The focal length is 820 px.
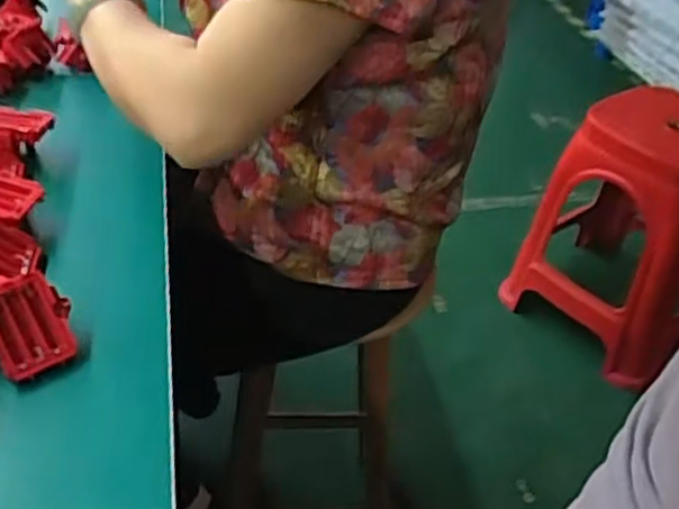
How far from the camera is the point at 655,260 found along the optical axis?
160.0cm

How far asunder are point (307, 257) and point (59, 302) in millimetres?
327

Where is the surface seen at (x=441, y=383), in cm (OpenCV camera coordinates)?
(21.6, 27.4, 173.6)

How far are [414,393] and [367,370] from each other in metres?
0.581

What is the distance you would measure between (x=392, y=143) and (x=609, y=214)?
4.562 feet

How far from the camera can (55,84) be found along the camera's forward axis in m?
0.946

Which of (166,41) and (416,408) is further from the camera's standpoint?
(416,408)

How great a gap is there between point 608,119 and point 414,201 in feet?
3.067

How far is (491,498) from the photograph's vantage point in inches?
62.79

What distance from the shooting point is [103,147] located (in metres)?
0.804

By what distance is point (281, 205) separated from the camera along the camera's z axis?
2.742ft

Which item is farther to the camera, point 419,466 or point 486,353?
point 486,353

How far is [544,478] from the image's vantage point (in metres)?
1.614

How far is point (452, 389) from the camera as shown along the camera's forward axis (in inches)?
68.22

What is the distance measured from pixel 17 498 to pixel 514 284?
147.0 cm

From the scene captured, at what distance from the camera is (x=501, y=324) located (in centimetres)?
185.7

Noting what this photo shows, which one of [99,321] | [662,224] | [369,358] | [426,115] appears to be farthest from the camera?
[662,224]

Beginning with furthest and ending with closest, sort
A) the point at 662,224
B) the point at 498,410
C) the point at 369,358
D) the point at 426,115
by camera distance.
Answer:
1. the point at 498,410
2. the point at 662,224
3. the point at 369,358
4. the point at 426,115

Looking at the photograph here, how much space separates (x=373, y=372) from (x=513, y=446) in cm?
62.1

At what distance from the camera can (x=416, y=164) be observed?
0.837 metres

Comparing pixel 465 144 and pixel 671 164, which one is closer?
pixel 465 144

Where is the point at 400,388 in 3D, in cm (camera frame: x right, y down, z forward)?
(12.7, 27.7, 170.2)

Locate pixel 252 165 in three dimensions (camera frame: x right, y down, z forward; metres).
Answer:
(-0.090, -0.092, 0.854)
